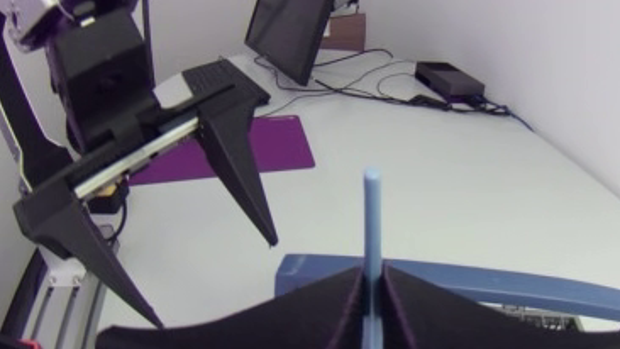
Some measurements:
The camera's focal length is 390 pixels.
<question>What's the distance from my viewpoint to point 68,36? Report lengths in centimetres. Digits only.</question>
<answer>15.0</answer>
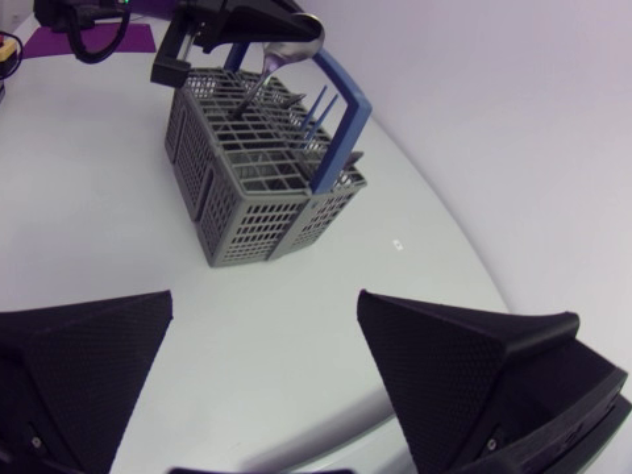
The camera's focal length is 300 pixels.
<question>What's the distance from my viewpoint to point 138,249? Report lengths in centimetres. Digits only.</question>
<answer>26.5</answer>
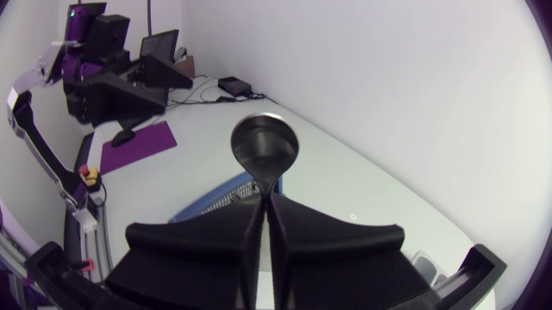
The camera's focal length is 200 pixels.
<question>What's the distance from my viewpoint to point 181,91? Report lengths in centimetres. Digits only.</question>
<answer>118.1</answer>
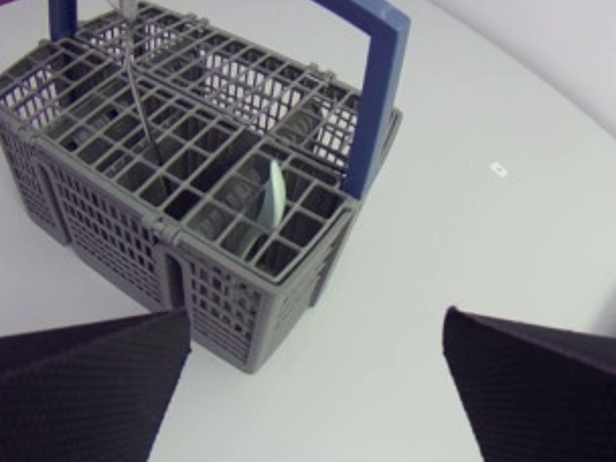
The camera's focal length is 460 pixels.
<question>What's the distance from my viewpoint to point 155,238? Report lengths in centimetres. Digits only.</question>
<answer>21.1</answer>
